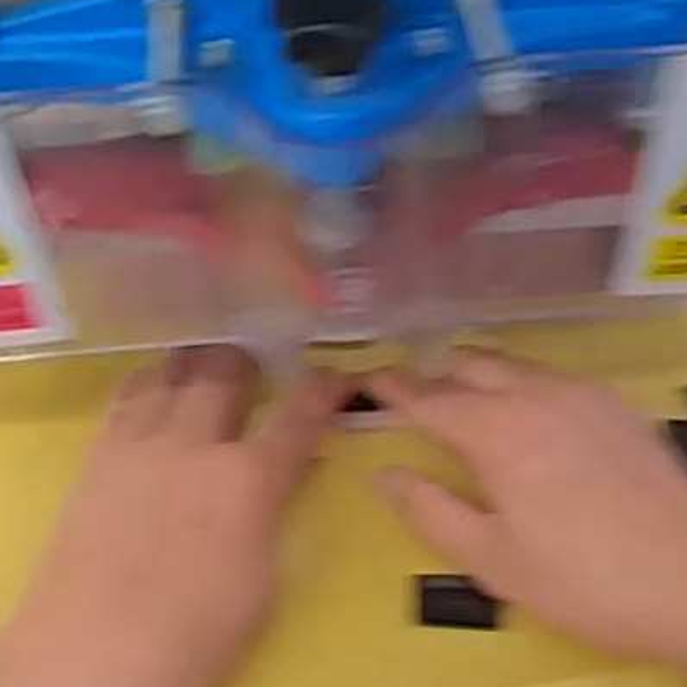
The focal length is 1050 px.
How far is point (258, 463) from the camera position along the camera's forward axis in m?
0.396

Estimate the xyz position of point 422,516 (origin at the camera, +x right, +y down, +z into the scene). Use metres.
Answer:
(0.031, 0.067, 0.413)

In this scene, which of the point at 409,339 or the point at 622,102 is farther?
the point at 409,339

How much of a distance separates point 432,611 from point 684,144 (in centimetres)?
19.4

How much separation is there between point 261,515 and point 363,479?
5.8cm

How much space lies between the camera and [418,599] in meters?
0.401

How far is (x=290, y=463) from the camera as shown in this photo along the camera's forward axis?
405 millimetres

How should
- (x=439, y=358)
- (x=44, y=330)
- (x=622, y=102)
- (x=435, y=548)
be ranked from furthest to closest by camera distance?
1. (x=439, y=358)
2. (x=435, y=548)
3. (x=44, y=330)
4. (x=622, y=102)

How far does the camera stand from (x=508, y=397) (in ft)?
1.344

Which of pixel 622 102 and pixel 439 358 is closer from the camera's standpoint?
pixel 622 102

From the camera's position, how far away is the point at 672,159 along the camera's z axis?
32.9 centimetres

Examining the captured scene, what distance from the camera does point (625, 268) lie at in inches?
14.12

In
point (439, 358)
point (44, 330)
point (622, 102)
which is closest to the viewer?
point (622, 102)

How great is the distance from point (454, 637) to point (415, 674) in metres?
0.019

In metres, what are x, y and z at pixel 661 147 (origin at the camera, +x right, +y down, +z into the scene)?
(0.101, -0.062, 0.327)

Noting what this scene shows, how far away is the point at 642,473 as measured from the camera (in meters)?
0.375

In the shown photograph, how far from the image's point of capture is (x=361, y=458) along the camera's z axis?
0.441 meters

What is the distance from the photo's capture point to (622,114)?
326 mm

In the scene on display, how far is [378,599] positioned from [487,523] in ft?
0.172

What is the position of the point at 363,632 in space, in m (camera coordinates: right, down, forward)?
(0.007, 0.107, 0.397)

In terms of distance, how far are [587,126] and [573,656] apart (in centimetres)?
18.6
